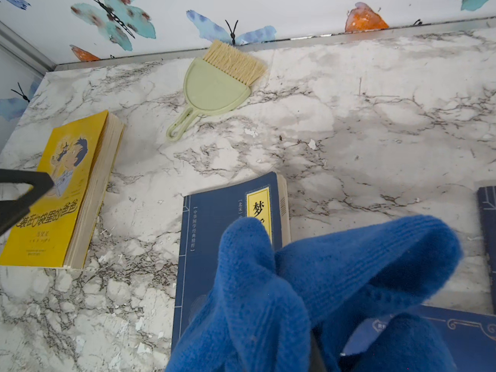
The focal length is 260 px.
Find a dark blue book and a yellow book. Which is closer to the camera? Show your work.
Dark blue book: pixel (257, 197), depth ~ 27.1 cm
Yellow book: pixel (50, 237), depth ~ 33.6 cm
Depths: 27.1 < 33.6
Answer: dark blue book
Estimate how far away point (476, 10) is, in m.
0.309
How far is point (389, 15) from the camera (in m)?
0.339
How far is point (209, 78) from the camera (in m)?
0.378
